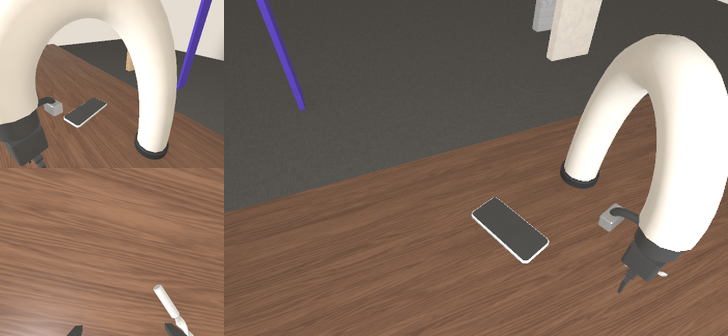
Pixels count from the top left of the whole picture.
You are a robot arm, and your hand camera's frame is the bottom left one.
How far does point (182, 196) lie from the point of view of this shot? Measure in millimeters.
129 mm.
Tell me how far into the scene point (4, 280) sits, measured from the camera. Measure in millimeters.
123 mm.
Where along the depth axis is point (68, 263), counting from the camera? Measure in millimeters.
126 mm.
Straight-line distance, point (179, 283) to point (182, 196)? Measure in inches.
3.1 in.
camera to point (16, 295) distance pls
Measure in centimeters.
12.5 cm.
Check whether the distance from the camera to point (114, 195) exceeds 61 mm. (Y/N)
Y.
